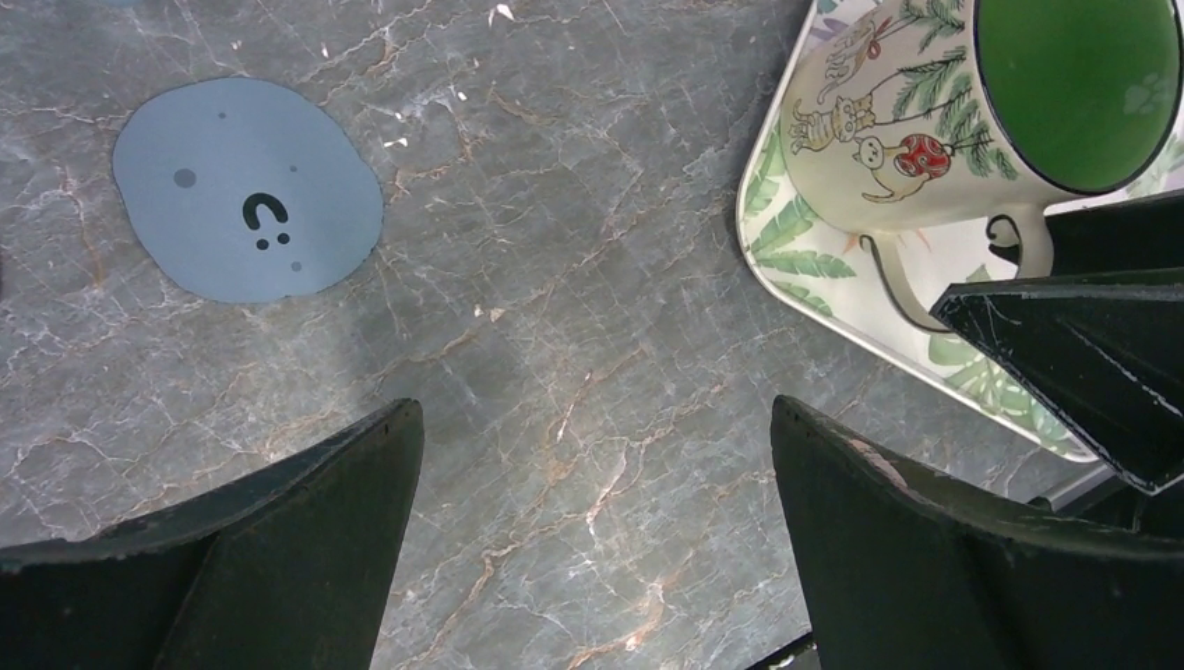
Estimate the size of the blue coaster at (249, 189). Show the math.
True size ≈ 8.2 cm
Edges: (212, 80), (284, 296)
Apparent size = √((284 - 212)² + (296 - 80)²) = 228 px
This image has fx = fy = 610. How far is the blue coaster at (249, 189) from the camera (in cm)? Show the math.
Depth = focal length · true size / apparent size = 610 · 8.2 / 228 = 21.9 cm
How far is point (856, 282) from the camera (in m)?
0.314
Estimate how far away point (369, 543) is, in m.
0.114
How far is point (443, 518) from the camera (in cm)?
25.1
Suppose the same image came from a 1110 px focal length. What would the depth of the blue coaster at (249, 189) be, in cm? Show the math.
Depth = focal length · true size / apparent size = 1110 · 8.2 / 228 = 39.9 cm
